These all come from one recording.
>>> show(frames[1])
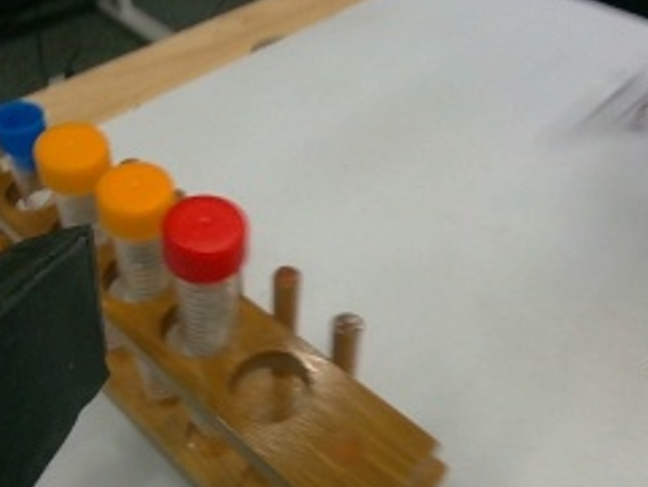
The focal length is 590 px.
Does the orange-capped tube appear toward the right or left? left
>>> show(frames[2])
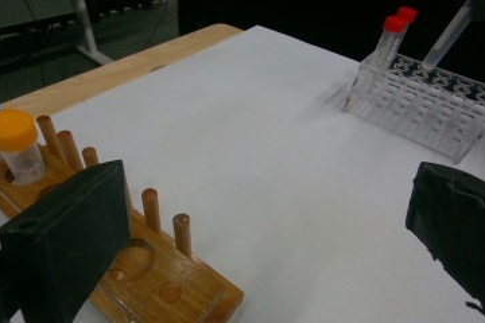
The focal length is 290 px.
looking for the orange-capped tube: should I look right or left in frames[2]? left
